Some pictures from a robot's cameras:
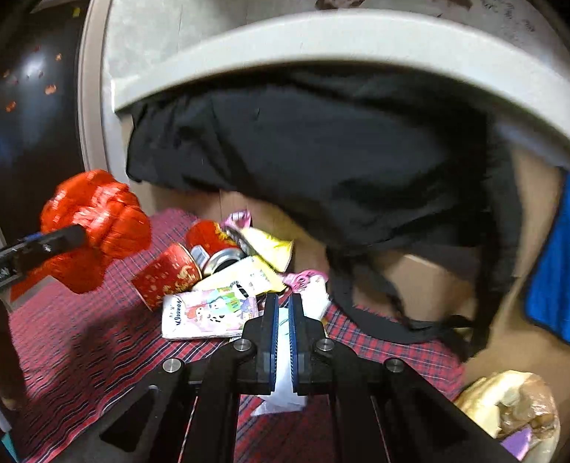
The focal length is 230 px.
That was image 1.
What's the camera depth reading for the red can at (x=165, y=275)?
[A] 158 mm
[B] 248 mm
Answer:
B
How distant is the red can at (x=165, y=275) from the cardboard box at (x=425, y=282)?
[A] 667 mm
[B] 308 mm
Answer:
B
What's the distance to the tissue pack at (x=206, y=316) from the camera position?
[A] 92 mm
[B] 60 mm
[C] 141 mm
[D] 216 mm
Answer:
D
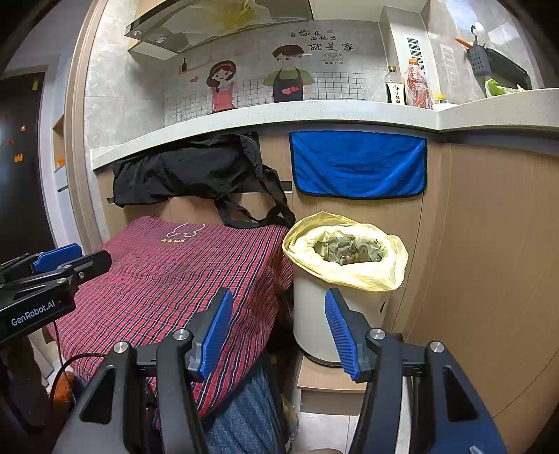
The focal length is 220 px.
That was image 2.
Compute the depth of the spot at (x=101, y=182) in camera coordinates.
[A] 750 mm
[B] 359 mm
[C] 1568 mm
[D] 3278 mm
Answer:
A
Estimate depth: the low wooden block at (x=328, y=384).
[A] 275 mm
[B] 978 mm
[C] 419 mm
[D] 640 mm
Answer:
C
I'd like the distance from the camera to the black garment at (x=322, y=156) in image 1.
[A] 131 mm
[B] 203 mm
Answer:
B
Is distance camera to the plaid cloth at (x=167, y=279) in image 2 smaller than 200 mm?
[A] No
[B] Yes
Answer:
A
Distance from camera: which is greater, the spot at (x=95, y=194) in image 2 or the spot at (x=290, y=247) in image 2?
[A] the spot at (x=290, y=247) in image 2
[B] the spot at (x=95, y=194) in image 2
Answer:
B
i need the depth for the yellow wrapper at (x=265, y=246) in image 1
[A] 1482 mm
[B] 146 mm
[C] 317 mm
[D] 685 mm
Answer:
C
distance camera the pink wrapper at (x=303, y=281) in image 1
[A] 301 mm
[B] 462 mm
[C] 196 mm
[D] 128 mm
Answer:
A
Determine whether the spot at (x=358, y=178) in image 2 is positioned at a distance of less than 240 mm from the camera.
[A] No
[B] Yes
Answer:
A
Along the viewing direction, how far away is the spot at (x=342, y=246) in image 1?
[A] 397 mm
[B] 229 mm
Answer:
B
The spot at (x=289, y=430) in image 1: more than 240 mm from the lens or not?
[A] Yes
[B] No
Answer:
B
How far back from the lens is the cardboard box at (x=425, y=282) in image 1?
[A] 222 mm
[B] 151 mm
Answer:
A
